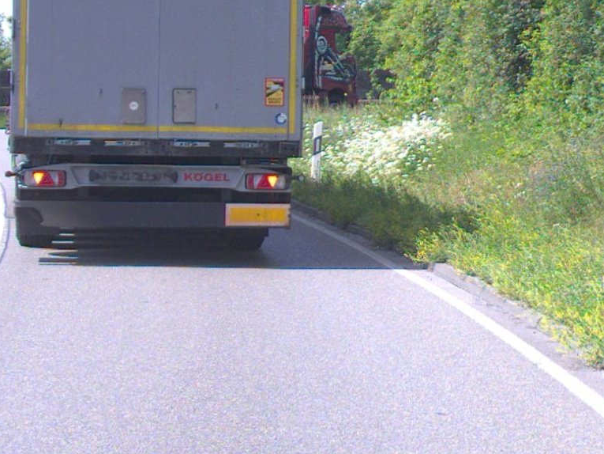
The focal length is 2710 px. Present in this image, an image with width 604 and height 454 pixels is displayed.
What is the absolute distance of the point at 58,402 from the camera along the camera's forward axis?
13648mm

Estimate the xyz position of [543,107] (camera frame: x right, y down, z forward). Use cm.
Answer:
(375, -184, 4186)

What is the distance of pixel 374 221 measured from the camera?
100 ft

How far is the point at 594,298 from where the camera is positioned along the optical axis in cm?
1814

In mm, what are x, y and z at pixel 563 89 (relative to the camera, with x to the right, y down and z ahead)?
(3921, -2041, 40489)

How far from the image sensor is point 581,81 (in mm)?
39053

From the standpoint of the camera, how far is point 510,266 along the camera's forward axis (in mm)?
21085

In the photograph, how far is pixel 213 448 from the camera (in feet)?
38.9

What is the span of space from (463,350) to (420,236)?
9.01 m

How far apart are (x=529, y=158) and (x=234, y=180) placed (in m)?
15.3

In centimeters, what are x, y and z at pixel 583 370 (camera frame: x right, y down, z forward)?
(162, 82, 1556)

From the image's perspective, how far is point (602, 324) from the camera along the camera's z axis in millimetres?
15757

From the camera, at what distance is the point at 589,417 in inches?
517

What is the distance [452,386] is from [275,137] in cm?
898

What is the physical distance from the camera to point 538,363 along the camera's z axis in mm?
15918

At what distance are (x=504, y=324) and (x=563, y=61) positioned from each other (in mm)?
22201

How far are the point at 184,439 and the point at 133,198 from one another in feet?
40.0
